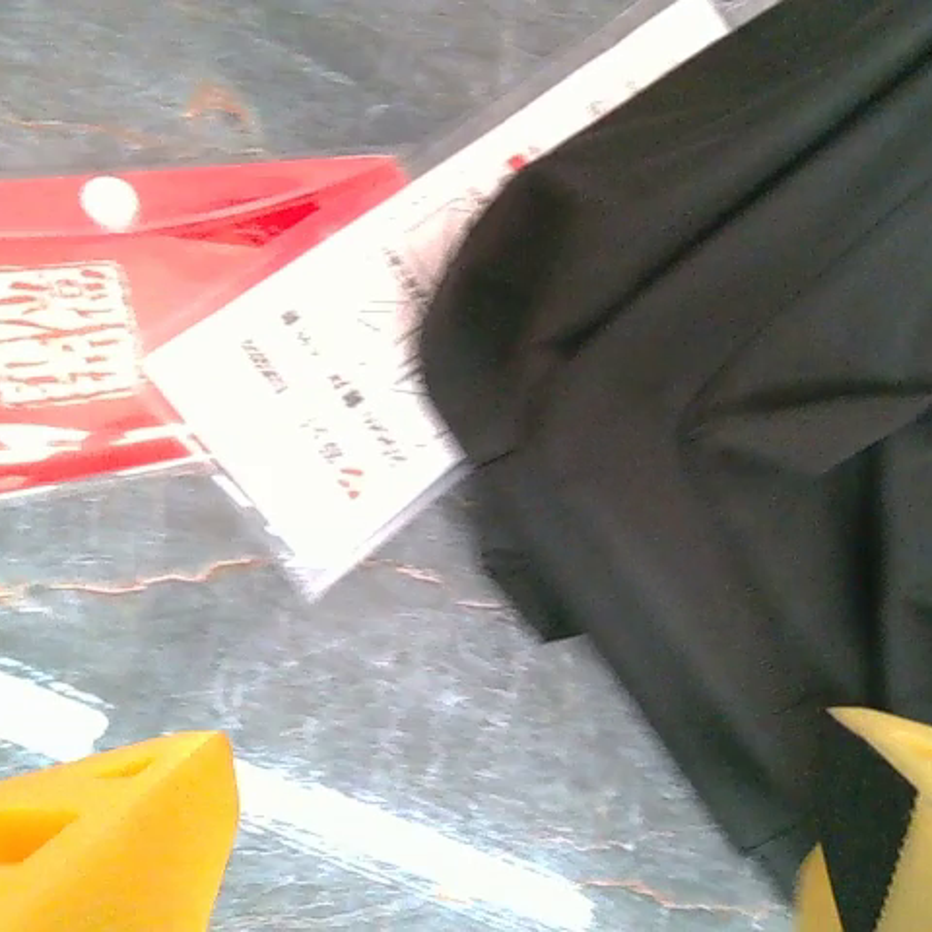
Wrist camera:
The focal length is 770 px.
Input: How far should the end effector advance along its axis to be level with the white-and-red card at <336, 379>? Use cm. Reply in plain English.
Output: Looking down the gripper's axis, the fingertips are behind the white-and-red card at <336, 379> by 15.0 cm.
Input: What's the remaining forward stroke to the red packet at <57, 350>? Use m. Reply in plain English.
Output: For the fingertips to be even with the red packet at <57, 350>, the arm must advance 0.130 m.
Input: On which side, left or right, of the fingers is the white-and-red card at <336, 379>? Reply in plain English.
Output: Aligning the TCP with the white-and-red card at <336, 379> requires a shift to the left.
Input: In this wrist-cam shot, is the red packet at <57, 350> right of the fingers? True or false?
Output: False
